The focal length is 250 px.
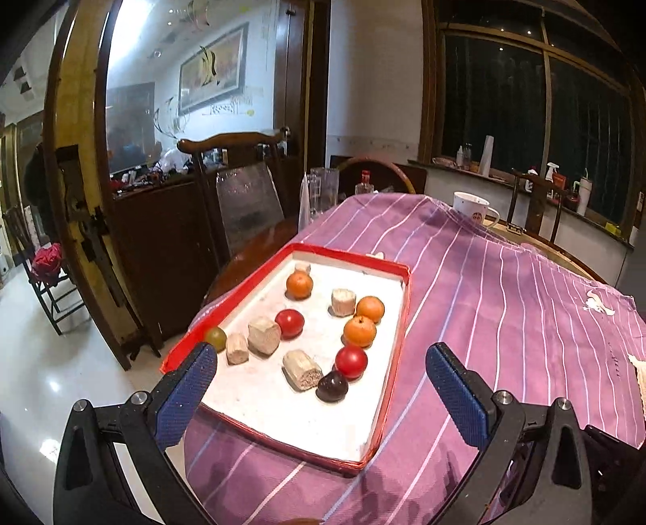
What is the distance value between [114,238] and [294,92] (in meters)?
1.387

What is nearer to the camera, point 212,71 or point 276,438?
point 276,438

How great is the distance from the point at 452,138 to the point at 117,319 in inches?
92.56

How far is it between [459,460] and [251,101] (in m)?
1.741

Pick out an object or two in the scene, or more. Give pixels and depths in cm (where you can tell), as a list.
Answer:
- small green fruit (215, 337): 24.0 cm
- dark plum-like fruit (332, 386): 19.8 cm
- red-rimmed tray (398, 307)

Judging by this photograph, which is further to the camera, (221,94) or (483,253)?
(221,94)

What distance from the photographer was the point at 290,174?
1526 millimetres

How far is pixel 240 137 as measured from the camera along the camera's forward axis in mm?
670

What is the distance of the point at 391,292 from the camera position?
13.85 inches

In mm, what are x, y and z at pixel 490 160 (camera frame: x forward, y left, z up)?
(1266, -1140, 751)

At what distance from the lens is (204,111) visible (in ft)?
3.416

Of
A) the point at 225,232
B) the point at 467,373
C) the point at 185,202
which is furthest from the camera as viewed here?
the point at 185,202

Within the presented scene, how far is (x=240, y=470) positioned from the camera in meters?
0.142

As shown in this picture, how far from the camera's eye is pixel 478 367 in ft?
0.752

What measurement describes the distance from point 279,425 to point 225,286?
0.283 metres

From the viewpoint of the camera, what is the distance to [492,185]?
1295 millimetres

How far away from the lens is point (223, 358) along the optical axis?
0.240 metres

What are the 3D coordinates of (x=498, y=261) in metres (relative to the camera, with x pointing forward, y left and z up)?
(0.445, -0.388, 0.022)
